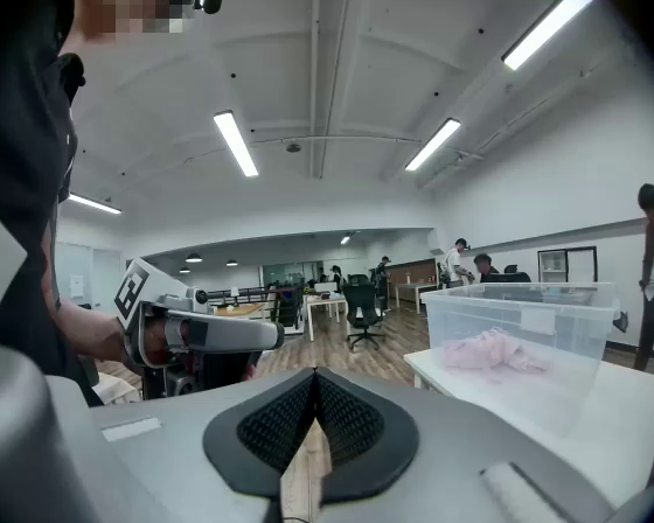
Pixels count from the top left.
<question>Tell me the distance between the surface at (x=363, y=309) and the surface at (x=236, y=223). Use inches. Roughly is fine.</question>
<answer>117 in</answer>
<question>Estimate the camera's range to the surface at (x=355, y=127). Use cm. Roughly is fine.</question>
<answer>246 cm</answer>
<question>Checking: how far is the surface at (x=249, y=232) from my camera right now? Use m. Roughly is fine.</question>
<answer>3.40 m</answer>
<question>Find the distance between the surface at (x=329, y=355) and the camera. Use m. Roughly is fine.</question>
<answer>2.38 m</answer>
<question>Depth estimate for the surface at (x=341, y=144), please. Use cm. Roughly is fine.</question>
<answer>283 cm</answer>
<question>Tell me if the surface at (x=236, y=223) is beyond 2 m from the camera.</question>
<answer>yes</answer>
